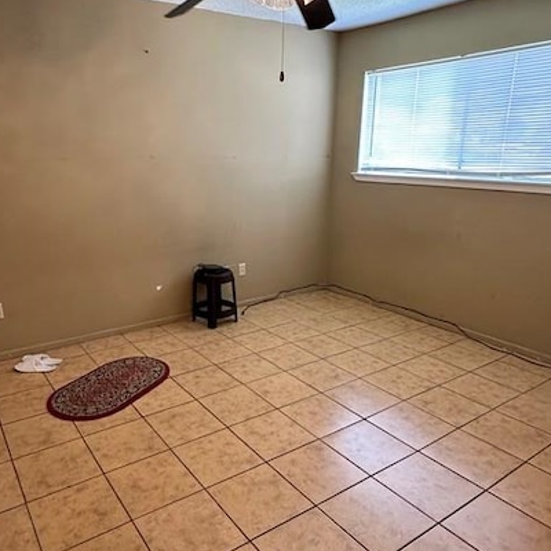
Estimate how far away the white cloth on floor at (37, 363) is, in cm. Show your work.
Opposite edges: (16, 363), (61, 363)
Actual size ~ 30.8 cm
Size in the image = 61 - 16 = 45 px
Focal length ~ 460 px
Depth = focal length * actual size / size in the image = 460 * 30.8 / 45 = 314.8 cm
